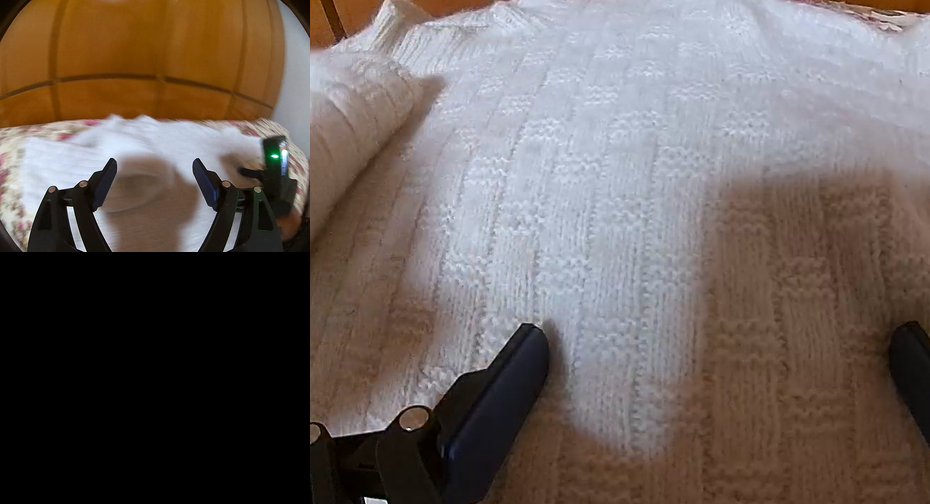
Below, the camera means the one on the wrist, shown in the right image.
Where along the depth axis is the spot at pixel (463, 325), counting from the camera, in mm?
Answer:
117 mm.
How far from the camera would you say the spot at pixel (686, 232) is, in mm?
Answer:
117 mm.
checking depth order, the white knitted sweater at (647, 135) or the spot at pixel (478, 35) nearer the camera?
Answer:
The white knitted sweater at (647, 135).
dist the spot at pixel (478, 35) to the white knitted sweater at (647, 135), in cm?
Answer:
15.3 cm.
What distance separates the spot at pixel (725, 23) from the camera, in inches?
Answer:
6.8 in.
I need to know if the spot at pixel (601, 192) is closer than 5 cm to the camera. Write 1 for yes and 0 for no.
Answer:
0
